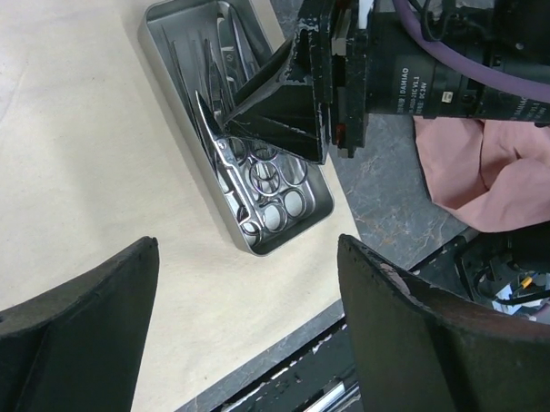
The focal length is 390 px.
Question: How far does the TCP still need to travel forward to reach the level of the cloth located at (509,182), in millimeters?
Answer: approx. 195 millimeters

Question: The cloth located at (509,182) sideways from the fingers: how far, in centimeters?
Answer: right: 28.1 centimeters

